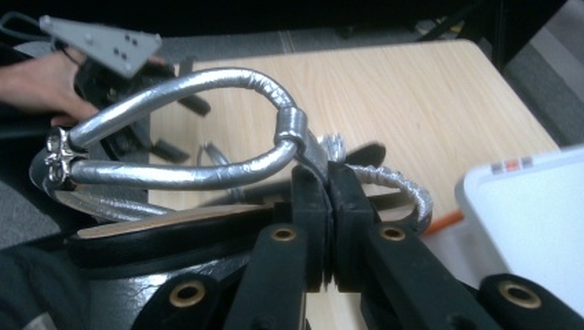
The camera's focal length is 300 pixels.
**Question:** The point at column 464, row 241 vs the white tray at column 530, row 222: is the first one farther from the camera?
**Answer:** yes

**Question:** camera to the point at column 350, row 261 distance pls
**Answer:** 3.1 inches

**Question:** Estimate the camera's range to the point at column 491, row 113.
**Answer:** 18.5 inches

